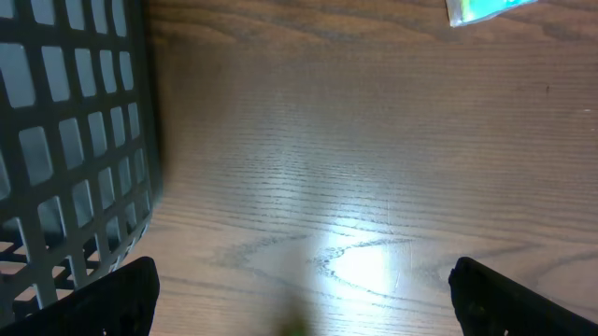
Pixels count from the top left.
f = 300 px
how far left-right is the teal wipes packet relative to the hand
right: 11.2 cm
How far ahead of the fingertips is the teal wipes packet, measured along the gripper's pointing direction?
16.1 cm
